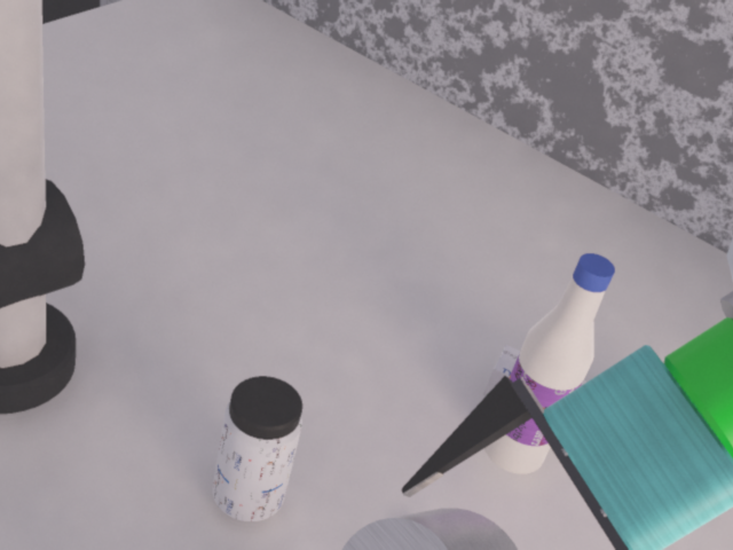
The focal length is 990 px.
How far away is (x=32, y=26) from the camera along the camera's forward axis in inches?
26.85

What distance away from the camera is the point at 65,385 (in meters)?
0.890

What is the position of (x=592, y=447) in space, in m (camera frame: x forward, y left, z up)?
(0.483, -0.110, -0.084)

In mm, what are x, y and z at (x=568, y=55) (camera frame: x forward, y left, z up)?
(1302, -265, 287)

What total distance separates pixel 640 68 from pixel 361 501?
692 mm

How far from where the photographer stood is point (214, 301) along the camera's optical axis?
102.2 centimetres

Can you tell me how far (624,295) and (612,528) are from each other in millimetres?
729

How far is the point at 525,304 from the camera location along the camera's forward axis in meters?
1.123

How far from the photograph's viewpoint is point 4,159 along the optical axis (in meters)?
0.724

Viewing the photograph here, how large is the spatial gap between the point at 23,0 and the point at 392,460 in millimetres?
499

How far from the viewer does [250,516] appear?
81.5cm

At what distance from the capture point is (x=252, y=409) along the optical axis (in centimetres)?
76.1

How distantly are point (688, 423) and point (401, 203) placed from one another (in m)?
0.779

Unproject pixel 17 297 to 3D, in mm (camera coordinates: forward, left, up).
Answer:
(799, 281, -18)

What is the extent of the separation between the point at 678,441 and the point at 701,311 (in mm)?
755

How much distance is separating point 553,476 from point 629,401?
47.1 cm

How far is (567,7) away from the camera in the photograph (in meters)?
1.275

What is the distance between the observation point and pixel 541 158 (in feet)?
4.517
